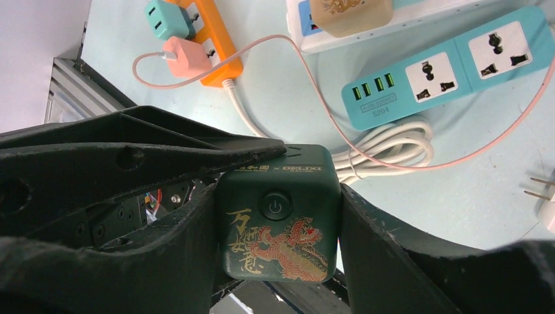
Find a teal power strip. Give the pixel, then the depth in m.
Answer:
(452,72), 0.233 m

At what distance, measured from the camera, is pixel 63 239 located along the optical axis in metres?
0.10

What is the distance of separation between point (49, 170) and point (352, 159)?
10.02 inches

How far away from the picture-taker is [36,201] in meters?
0.07

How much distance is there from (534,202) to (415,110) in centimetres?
13.2

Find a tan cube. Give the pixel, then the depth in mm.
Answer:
(349, 13), 209 mm

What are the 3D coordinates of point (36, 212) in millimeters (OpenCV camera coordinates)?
(-62, 14, 72)

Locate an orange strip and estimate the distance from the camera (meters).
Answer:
(212, 46), 0.337 meters

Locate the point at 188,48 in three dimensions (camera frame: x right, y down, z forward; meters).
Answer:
(-0.103, -0.123, 0.316)

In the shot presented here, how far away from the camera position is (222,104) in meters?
0.38

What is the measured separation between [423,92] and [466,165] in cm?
8.4

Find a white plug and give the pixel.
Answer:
(543, 197)

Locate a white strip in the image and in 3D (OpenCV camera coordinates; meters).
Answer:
[337,42], at (0.057, -0.116, 0.279)

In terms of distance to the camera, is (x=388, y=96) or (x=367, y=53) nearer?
(x=388, y=96)

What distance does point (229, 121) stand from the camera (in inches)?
15.01

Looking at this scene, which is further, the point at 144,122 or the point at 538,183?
the point at 538,183

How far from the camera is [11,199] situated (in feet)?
0.22

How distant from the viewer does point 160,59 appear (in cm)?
42.1

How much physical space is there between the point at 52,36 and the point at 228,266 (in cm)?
68.8

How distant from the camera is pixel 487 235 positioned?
26.5 centimetres

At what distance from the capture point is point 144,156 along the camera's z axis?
0.10 metres

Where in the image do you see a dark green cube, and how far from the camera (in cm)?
(277,219), 11.9 cm

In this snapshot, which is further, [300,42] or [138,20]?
[138,20]
